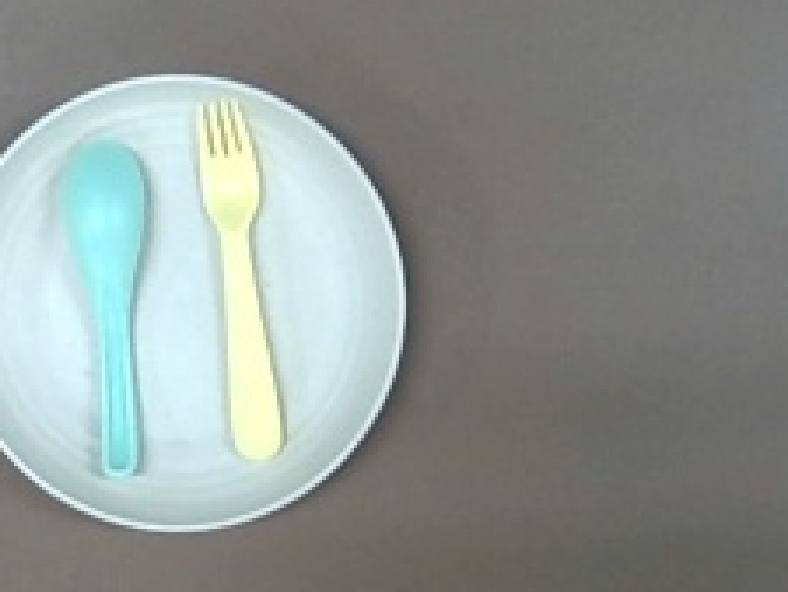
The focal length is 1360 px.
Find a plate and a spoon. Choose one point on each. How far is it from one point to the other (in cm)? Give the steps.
Plate: at (337, 306), depth ≈ 60.3 cm
Spoon: at (110, 271), depth ≈ 59.3 cm
Gap across the image ≈ 10.1 cm
Depth gap = 60.3 - 59.3 = 1.0 cm
Total distance = sqrt(gap across the image^2 + depth gap^2) = sqrt(10.1^2 + 1.0^2) = 10.1 cm
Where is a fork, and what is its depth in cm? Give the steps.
Location: (239, 292)
Opposite edges: (221, 99), (264, 460)
Apparent size = sqrt((264 - 221)^2 + (460 - 99)^2) = 364 px
Actual size ≈ 16.0 cm
Depth = focal length * actual size / apparent size = 1360 * 16.0 / 364 = 59.8 cm
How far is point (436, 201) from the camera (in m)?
0.604
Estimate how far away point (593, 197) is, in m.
0.605
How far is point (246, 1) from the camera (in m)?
0.597
